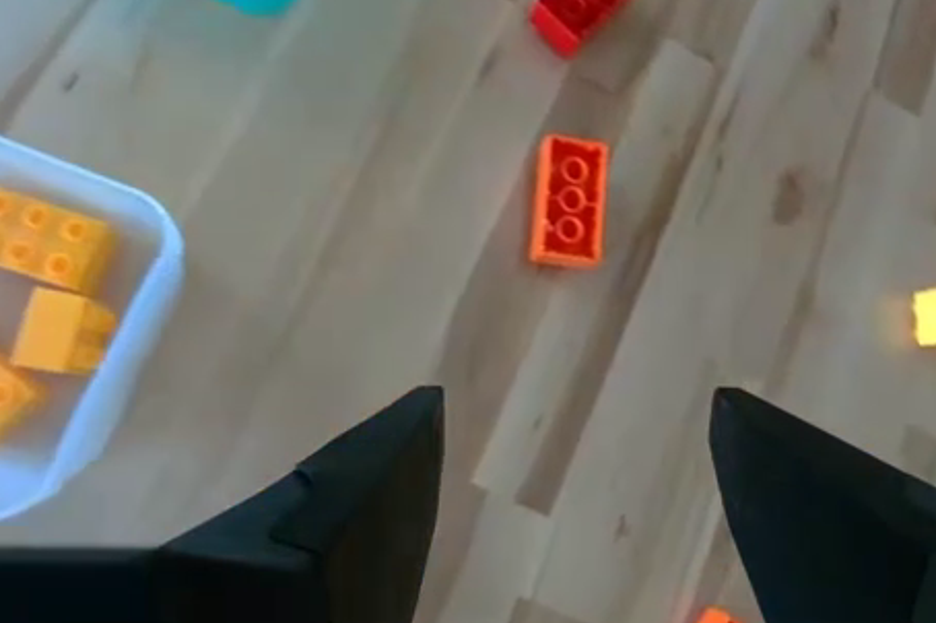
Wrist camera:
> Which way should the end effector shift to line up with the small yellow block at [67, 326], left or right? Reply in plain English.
Easy: left.
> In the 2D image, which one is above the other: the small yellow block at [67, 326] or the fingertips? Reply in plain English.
In the 2D image, the small yellow block at [67, 326] is above the fingertips.
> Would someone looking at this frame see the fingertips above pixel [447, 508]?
Yes.
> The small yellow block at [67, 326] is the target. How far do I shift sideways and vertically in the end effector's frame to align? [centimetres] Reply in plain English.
Go 19.9 centimetres to the left and 4.5 centimetres down.
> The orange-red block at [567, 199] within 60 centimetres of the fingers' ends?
Yes
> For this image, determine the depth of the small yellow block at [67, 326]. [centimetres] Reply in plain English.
I'd say 27.0 centimetres.
